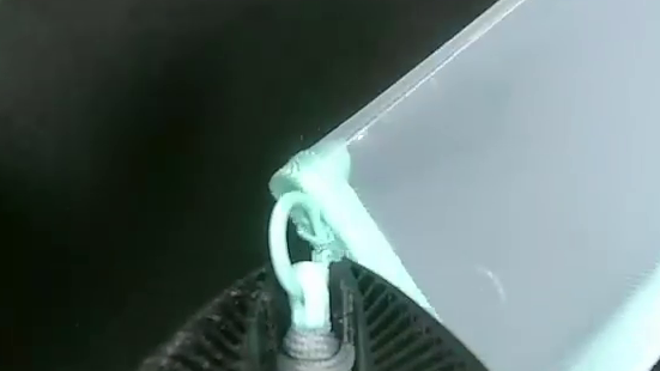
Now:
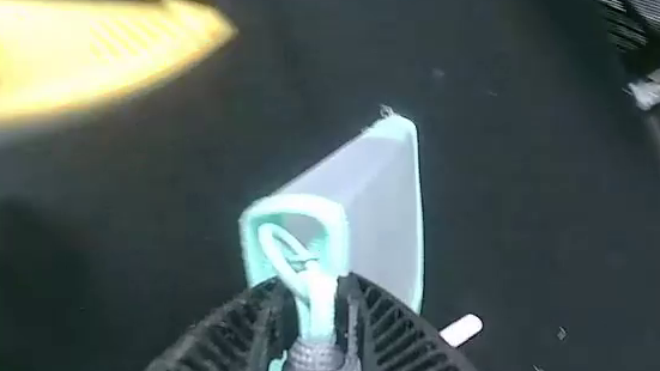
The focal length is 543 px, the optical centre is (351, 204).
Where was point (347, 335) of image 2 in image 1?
moved
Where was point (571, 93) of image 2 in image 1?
out of view
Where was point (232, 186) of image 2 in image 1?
[279, 106]
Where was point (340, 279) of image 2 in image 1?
moved
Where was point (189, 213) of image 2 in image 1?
[211, 164]
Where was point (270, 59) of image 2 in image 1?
out of view
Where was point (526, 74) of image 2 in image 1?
out of view
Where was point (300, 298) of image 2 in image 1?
moved
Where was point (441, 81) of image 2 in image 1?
out of view
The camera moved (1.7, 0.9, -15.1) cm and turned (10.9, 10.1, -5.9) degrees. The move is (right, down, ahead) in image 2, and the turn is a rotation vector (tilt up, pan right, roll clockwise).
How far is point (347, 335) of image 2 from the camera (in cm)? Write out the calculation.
Match in image 1: it moved, so can't triangulate
Depth ≈ 12.3 cm
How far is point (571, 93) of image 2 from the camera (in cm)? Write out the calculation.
Match in image 1: out of view, so can't triangulate
Depth ≈ 44.4 cm
